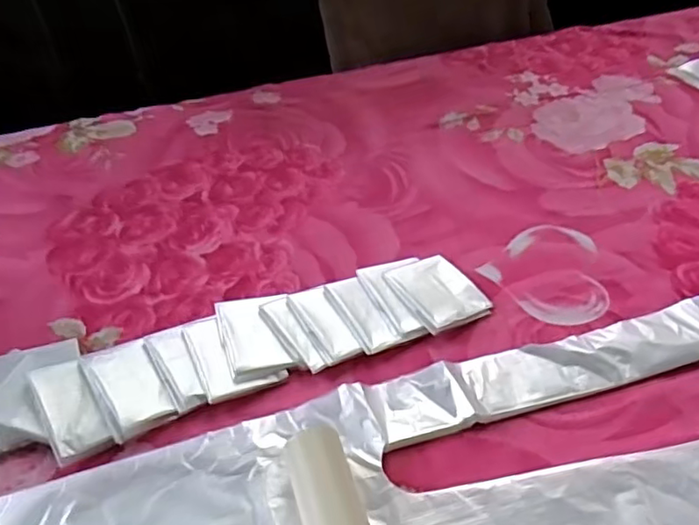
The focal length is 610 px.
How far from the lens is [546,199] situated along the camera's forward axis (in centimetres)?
63.8

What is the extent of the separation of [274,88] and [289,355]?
1.572ft

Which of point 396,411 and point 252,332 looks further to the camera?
point 252,332

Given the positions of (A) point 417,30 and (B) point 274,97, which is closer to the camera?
(B) point 274,97

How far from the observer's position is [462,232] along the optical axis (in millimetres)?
611

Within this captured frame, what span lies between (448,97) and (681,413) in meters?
0.50

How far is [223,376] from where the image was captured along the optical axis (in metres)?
0.49

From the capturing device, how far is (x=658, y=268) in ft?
1.79

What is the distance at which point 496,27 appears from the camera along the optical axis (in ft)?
3.63

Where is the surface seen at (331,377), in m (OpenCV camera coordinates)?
(-0.014, 0.092, 0.489)

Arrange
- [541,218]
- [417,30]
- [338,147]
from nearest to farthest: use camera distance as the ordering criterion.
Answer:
[541,218] < [338,147] < [417,30]

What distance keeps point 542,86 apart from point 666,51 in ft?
0.68

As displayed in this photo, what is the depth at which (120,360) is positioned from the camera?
500mm

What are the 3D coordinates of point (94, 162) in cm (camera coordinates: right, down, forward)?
(-30.2, -11.8, 73.8)

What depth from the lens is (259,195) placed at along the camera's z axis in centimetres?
67.8

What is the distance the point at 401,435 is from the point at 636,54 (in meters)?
0.69

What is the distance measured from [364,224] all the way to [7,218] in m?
0.38

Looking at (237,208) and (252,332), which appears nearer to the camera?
(252,332)

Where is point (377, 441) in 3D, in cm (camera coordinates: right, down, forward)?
(2.0, 12.6, 43.0)

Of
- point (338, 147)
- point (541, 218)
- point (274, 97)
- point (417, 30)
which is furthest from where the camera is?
point (417, 30)

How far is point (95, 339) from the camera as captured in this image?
53.5cm

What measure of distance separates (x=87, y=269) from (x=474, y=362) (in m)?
0.38

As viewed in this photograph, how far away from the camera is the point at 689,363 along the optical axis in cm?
46.7
